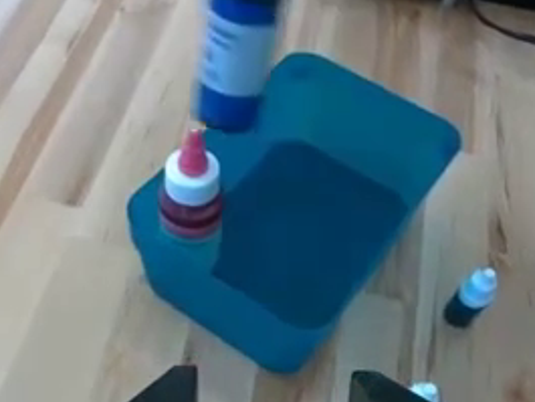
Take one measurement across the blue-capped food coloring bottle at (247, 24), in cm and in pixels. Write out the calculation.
Real size ≈ 3.3 cm
Endpoints: (207, 18), (277, 29)
Apparent size = √((277 - 207)² + (29 - 18)²) = 71 px
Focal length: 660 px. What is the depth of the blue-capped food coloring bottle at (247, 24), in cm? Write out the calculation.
Distance = focal length × real size / apparent size = 660 × 3.3 / 71 = 30.7 cm
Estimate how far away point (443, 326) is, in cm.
39.9
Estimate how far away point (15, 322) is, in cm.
37.6
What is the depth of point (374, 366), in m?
0.380
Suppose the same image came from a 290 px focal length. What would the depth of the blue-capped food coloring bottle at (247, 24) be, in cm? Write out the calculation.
Distance = focal length × real size / apparent size = 290 × 3.3 / 71 = 13.5 cm
